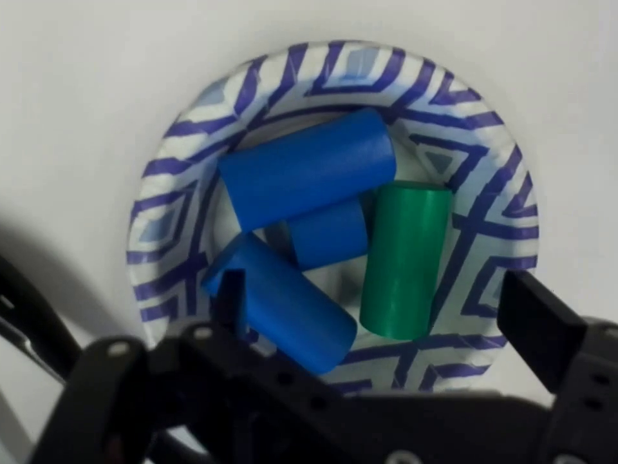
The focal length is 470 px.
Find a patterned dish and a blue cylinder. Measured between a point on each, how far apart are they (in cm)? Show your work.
Patterned dish: pixel (362, 67), depth ≈ 15.5 cm
Blue cylinder: pixel (288, 306), depth ≈ 17.9 cm
Gap across the image ≈ 8.5 cm
Depth gap = 17.9 - 15.5 = 2.4 cm
Total distance = √(gap across the image² + depth gap²) = √(8.5² + 2.4²) = 8.8 cm
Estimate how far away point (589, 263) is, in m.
0.219
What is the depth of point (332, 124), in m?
0.171
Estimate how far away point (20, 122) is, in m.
0.182
